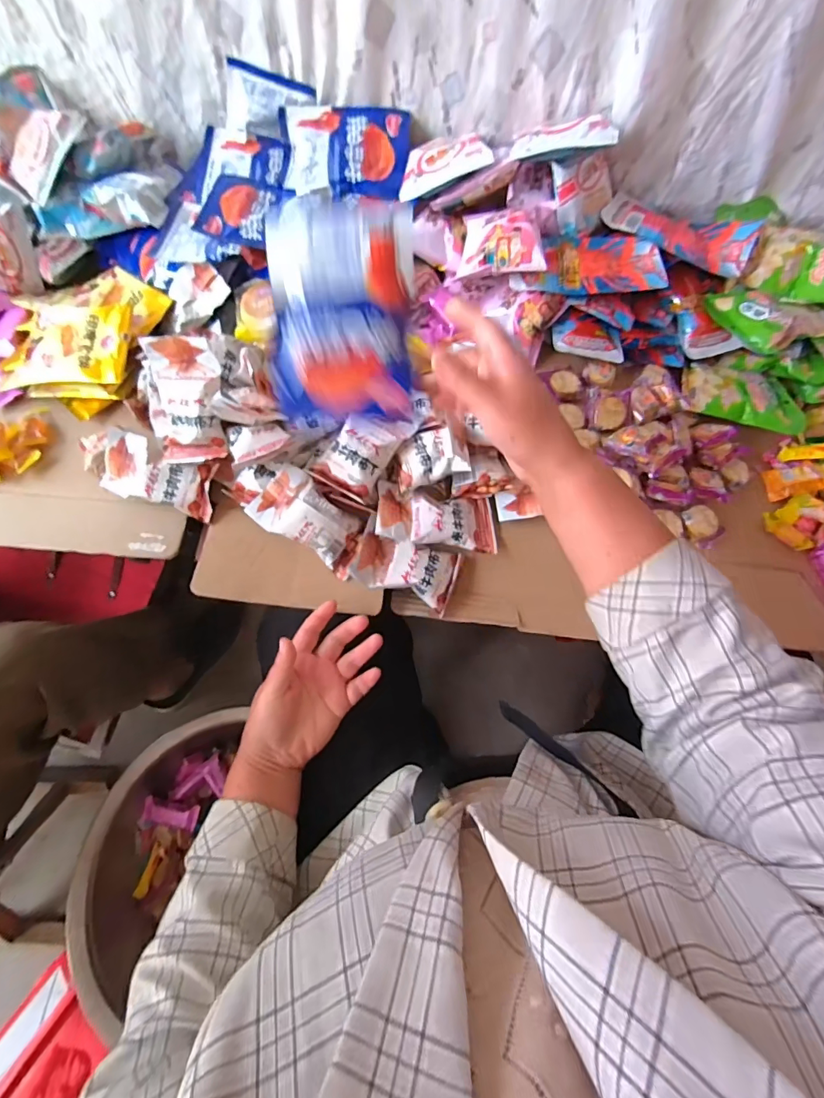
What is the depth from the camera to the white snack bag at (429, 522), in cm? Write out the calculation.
Edge pixels: (376, 510), (496, 530)
Physical span across the view ≈ 14.1 cm
Span in pixels = √((496 − 376)² + (530 − 510)²) = 122 px
Focal length ≈ 450 px
Depth = focal length × physical span / span in pixels = 450 × 14.1 / 122 = 52.0 cm
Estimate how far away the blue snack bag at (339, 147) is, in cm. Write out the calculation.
Edge pixels: (289, 152), (409, 152)
Physical span across the view ≈ 16.2 cm
Span in pixels = 409 − 289 = 120 px
Depth = focal length × physical span / span in pixels = 450 × 16.2 / 120 = 60.8 cm
